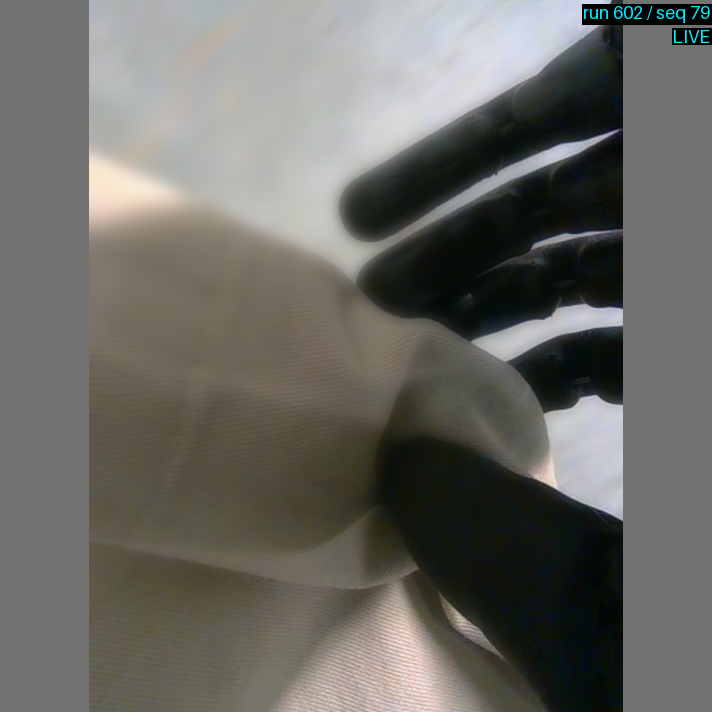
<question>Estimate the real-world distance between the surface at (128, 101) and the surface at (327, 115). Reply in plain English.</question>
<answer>Close to 245 mm.</answer>
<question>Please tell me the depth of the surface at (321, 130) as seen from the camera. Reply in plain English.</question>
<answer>680 mm, roughly.</answer>
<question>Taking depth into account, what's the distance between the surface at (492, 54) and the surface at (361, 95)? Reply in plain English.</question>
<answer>Straight line: 202 mm.</answer>
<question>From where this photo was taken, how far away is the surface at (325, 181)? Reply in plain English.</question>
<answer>Depth: 695 mm.</answer>
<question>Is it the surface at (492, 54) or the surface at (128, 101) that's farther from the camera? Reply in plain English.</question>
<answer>I think the surface at (492, 54).</answer>
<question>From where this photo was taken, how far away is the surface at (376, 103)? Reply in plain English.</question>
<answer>Approximately 693 mm.</answer>
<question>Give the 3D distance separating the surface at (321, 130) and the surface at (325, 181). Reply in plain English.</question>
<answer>approx 65 mm</answer>
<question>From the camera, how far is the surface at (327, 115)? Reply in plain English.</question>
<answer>Approximately 680 mm.</answer>
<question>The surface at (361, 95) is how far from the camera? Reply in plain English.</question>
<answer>About 686 mm from the camera.</answer>
